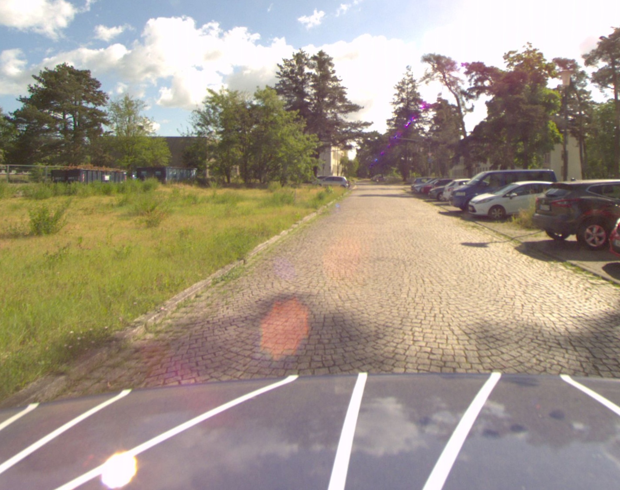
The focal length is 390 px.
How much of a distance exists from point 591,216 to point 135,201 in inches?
662

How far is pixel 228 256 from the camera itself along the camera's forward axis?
7.88 metres

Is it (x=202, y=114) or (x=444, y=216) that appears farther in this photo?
(x=202, y=114)

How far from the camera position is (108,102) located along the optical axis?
216ft

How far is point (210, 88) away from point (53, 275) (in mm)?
37360

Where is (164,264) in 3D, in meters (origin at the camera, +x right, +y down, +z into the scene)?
(-2.54, 0.29, 7.72)

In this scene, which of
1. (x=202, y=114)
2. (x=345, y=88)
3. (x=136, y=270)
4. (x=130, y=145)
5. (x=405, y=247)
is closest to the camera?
(x=136, y=270)

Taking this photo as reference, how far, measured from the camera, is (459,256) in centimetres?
853

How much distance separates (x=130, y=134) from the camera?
68.1m

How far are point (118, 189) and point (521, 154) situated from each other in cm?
4698

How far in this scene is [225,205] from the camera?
18735mm

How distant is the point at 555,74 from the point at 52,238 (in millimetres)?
55997

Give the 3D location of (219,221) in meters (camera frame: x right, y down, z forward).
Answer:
(-2.93, -0.85, 13.97)

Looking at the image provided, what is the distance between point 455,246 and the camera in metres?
9.79

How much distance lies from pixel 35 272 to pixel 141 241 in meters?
3.40

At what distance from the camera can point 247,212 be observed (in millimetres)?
14977

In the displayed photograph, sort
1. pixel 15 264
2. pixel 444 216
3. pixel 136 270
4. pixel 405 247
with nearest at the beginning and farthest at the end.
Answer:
pixel 136 270 < pixel 15 264 < pixel 405 247 < pixel 444 216

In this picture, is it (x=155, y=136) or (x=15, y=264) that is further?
(x=155, y=136)

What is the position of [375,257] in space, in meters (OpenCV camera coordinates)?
(1.45, 0.27, 8.49)

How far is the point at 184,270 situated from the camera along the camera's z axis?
692 cm

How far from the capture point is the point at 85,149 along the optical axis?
65730mm

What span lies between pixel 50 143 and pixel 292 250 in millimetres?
64011

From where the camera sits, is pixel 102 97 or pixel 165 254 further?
pixel 102 97
